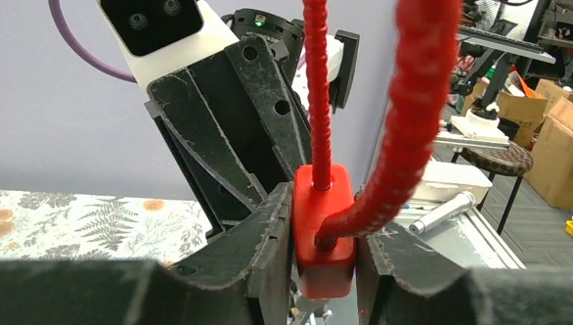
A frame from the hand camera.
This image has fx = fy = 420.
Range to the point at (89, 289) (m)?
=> 0.035 m
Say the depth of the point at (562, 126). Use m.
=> 2.786 m
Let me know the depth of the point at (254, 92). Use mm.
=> 203 mm
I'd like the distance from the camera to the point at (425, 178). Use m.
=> 0.988 m
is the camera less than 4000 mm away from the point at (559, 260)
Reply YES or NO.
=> YES
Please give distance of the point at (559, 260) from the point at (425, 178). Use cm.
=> 185.4 cm
